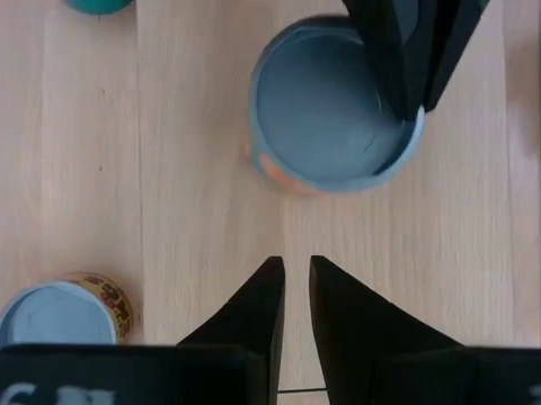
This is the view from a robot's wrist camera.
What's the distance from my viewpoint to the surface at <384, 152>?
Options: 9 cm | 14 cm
14 cm
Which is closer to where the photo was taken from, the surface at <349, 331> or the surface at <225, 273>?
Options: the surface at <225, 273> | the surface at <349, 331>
the surface at <349, 331>
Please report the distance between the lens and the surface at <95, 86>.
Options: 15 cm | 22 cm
22 cm
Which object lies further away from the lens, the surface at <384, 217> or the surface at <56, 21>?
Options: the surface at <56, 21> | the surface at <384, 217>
the surface at <56, 21>
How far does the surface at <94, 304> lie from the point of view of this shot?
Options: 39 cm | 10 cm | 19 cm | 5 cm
19 cm
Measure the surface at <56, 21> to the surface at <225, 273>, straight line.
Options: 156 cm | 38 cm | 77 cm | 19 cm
19 cm
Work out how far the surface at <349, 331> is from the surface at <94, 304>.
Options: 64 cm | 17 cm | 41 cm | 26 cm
17 cm
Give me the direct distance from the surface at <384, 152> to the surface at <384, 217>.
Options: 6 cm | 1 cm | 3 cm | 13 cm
6 cm
